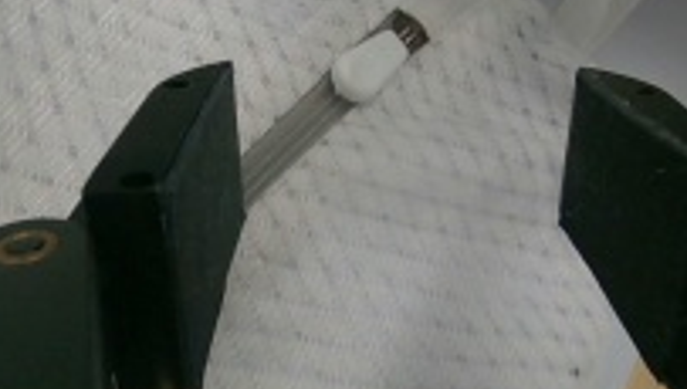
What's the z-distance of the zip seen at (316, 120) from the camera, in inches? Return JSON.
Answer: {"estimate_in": 6}
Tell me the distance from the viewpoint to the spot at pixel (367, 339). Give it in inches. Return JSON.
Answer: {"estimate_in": 6}
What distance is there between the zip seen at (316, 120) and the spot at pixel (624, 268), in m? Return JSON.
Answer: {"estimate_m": 0.07}
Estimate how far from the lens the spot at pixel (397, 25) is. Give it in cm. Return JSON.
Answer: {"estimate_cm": 16}
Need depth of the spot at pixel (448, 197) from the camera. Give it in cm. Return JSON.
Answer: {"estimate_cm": 16}
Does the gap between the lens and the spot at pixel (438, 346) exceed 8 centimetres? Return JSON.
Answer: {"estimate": true}
